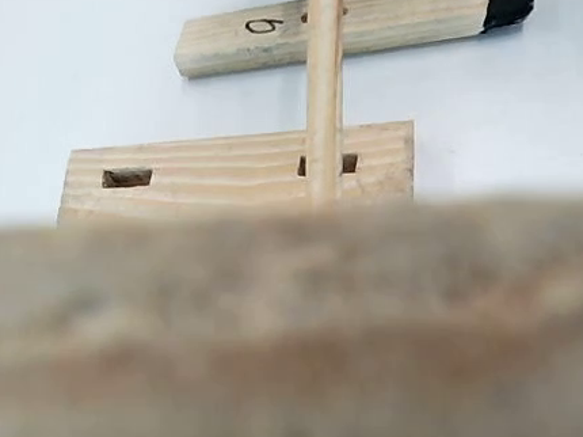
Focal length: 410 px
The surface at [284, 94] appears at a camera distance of 29.3 cm.
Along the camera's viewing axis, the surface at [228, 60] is 30.5 cm out.
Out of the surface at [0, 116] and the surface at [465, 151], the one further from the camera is the surface at [0, 116].
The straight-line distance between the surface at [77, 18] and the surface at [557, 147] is 36.7 cm.
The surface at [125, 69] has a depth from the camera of 33.4 cm.
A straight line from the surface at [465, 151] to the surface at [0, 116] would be 35.1 cm long.
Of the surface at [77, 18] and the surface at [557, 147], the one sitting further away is the surface at [77, 18].
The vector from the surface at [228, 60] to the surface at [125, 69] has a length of 8.6 cm.
